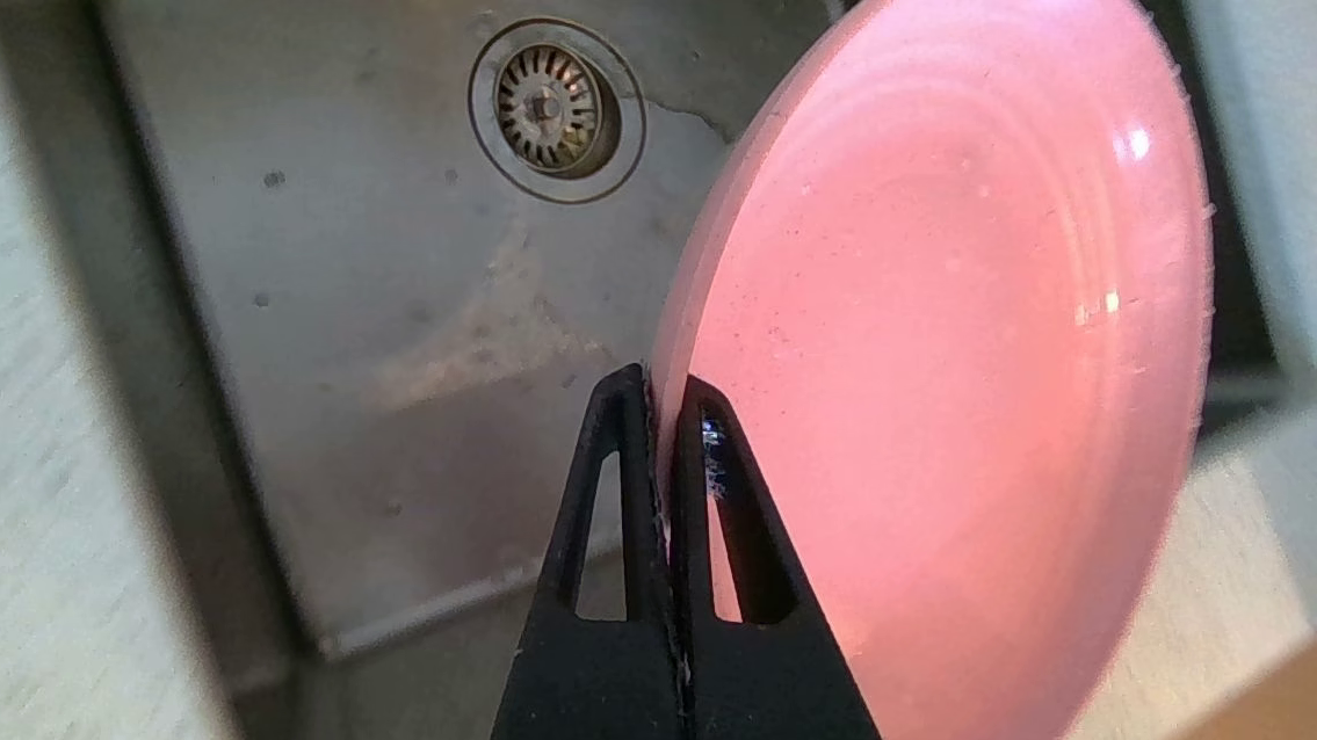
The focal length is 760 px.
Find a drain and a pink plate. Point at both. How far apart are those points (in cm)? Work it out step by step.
Drain: pixel (556, 96), depth ≈ 45.0 cm
Pink plate: pixel (938, 314), depth ≈ 17.6 cm
Gap across the image ≈ 19.5 cm
Depth gap = 45.0 - 17.6 = 27.4 cm
Total distance = √(gap across the image² + depth gap²) = √(19.5² + 27.4²) = 33.6 cm
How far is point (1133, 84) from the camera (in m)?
0.168
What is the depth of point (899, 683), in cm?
18.5
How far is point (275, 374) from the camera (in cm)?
37.8
